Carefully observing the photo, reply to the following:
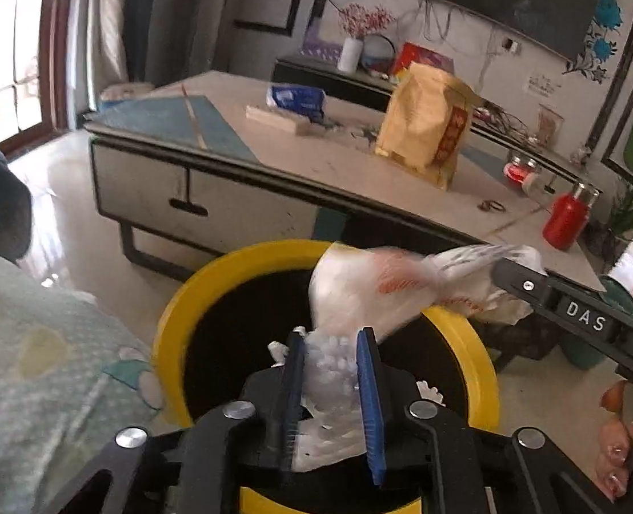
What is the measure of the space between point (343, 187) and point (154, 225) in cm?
48.7

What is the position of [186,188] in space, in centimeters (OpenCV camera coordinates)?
(-28.3, -14.9, 71.9)

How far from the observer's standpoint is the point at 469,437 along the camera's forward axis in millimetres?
64

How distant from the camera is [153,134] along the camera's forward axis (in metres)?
0.673

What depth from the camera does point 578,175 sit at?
1.533 m

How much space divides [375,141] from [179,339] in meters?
0.789

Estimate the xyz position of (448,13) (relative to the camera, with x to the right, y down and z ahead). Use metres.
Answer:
(0.750, -1.420, 1.575)

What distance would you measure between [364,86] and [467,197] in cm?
115.6

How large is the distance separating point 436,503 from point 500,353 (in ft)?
3.012

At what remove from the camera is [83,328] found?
163 millimetres

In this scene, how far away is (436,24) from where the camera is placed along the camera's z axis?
5.387 feet

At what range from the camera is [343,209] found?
654mm

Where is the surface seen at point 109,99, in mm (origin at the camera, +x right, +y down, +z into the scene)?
(-993, -754, 1352)

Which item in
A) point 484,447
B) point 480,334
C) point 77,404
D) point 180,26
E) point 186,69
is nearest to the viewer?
point 484,447

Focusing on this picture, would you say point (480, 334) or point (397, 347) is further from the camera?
point (480, 334)

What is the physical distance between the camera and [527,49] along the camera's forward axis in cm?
152.0

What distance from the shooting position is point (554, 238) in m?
0.698

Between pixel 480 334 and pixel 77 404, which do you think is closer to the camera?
pixel 77 404

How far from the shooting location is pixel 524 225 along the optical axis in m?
0.740

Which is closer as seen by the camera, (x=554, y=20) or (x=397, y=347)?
(x=397, y=347)

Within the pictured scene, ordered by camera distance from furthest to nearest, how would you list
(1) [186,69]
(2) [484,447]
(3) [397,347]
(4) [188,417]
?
1. (1) [186,69]
2. (3) [397,347]
3. (4) [188,417]
4. (2) [484,447]

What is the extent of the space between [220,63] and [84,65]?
917 millimetres

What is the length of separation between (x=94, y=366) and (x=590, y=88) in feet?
8.072
